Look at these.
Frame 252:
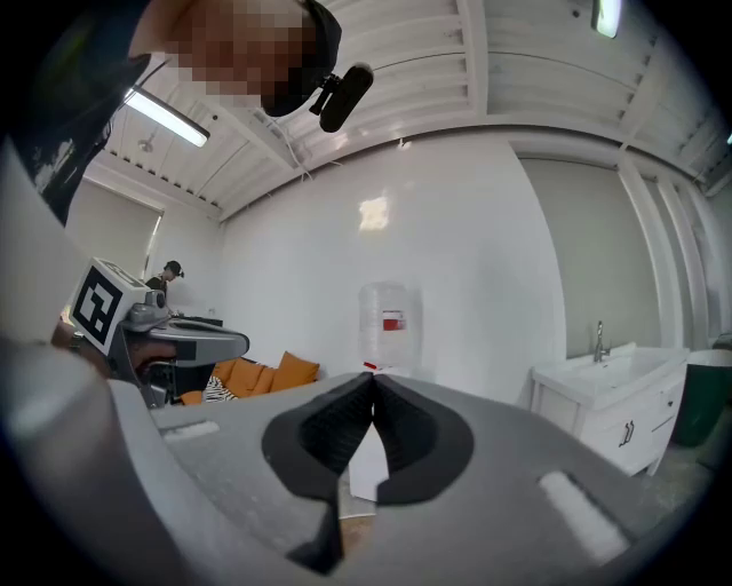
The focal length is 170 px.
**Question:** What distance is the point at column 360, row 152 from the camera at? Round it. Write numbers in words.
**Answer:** One hundred fifty-seven centimetres.

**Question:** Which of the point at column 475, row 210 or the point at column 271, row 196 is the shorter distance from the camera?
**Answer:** The point at column 475, row 210.

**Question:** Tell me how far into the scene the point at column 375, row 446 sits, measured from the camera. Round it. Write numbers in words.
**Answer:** Seventy centimetres.

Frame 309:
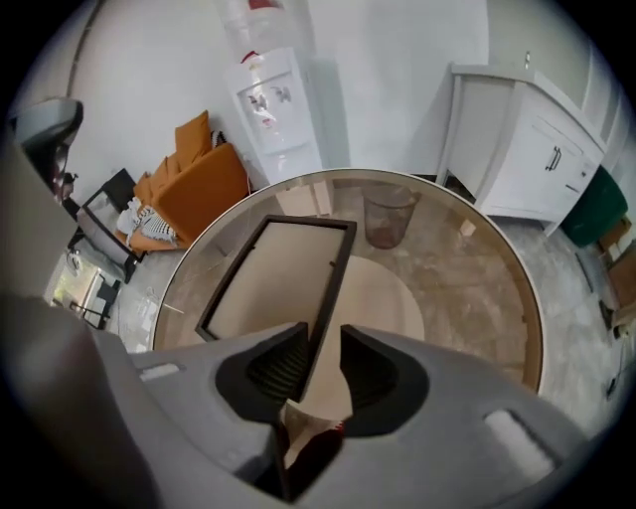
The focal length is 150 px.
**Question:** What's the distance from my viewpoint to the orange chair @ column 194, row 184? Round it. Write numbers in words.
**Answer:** Sixty-five centimetres.

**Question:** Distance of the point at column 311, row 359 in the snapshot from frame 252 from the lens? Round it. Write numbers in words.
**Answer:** One hundred thirty centimetres.

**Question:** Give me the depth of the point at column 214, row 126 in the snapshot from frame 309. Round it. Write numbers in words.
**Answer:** Seventy-four centimetres.

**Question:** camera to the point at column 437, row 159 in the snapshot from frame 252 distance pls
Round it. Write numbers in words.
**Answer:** One hundred twenty-three centimetres.

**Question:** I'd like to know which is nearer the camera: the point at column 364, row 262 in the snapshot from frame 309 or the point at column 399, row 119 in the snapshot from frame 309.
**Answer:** The point at column 364, row 262 in the snapshot from frame 309.

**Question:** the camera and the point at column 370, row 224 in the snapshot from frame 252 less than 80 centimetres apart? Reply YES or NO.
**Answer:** NO.

